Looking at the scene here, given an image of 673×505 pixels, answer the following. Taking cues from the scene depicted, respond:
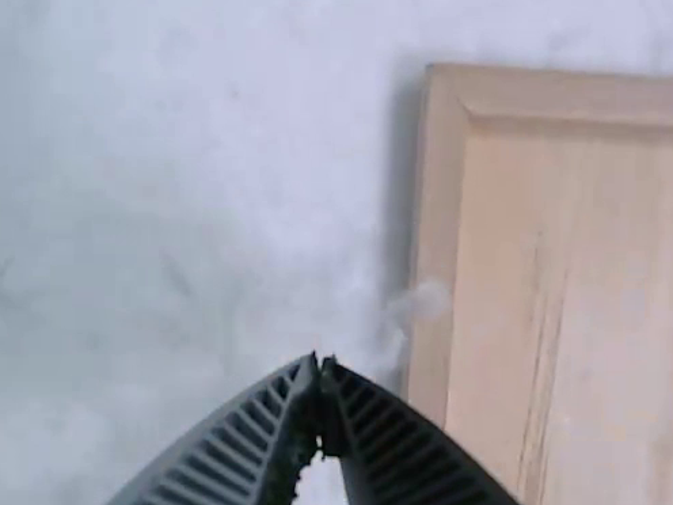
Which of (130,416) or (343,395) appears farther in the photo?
(130,416)

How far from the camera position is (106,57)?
121 mm

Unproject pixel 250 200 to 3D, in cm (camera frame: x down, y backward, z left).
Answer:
(-1.1, -12.7, 1.8)

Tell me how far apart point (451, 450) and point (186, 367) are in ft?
0.202

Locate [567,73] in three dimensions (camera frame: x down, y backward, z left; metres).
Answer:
(-0.034, -0.119, -0.044)

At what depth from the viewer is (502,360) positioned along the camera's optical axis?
0.133 meters

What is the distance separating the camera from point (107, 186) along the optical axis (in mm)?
126

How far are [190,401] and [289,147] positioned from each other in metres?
0.059

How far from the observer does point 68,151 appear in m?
0.124

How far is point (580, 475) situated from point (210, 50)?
0.122 m

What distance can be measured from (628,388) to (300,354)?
73mm

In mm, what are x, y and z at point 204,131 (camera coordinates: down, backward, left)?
(-24, -124, 26)

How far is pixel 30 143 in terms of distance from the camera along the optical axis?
0.124 meters

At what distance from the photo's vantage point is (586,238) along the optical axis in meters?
0.128

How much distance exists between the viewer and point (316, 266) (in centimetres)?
13.0

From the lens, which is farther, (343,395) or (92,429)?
(92,429)

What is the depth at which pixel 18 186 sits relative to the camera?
0.412 feet

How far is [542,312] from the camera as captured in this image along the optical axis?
0.132m

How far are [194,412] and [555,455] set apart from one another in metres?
0.081
